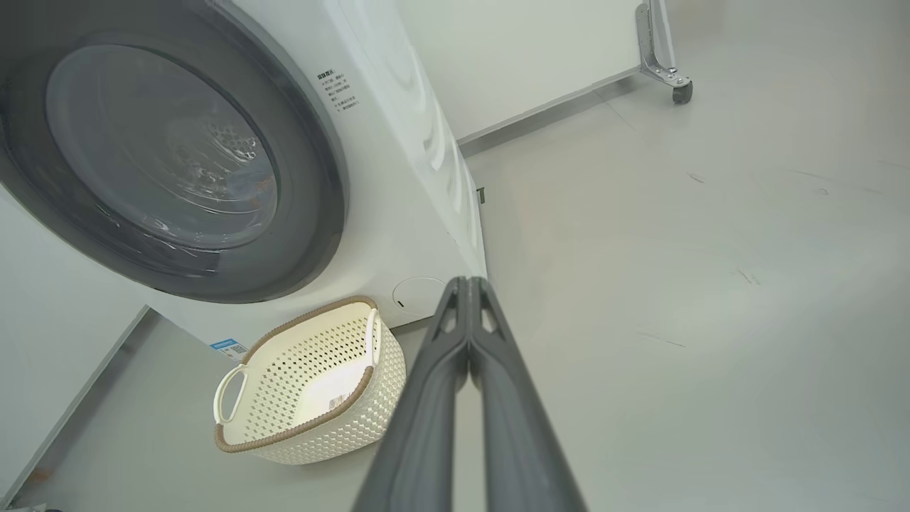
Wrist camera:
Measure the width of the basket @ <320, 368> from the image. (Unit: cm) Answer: 31.8 cm.
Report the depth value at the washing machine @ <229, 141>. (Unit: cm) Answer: 46.1 cm.
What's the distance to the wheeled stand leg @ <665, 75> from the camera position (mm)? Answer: 947 mm.
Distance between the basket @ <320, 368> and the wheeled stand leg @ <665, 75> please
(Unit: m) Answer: 1.178 m.
